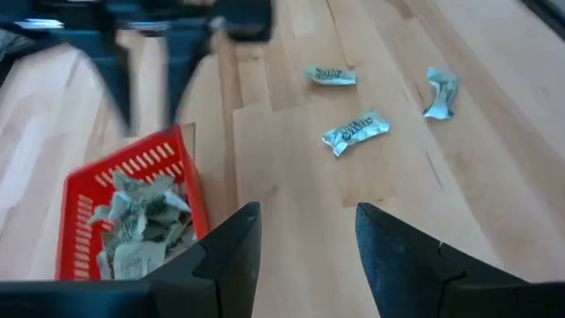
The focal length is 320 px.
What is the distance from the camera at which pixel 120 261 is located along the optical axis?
8.69 inches

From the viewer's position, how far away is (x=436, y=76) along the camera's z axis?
0.936 ft

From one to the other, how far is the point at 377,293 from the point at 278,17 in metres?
0.396

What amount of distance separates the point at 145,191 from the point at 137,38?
332 millimetres

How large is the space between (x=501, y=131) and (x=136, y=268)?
29.7cm

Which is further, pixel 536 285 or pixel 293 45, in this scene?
pixel 293 45

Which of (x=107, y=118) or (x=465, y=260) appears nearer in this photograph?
(x=465, y=260)

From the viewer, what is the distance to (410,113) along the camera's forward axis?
28.3cm

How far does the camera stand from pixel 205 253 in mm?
69

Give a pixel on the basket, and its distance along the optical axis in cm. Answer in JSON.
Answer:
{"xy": [153, 163], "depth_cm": 28.8}

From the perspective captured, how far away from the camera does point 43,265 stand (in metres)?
0.299

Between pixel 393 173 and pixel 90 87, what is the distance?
422 millimetres

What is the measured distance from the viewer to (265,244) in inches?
9.94

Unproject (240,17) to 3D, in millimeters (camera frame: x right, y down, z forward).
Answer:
(-27, -90, 200)

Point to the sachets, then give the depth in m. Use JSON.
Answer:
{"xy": [355, 133], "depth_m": 0.273}

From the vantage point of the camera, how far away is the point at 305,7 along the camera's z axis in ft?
1.345

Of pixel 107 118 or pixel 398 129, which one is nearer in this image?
pixel 398 129

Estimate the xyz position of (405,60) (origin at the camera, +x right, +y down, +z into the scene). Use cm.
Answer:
(12.3, -9.9, 31.7)

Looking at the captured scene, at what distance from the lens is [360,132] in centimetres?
27.3
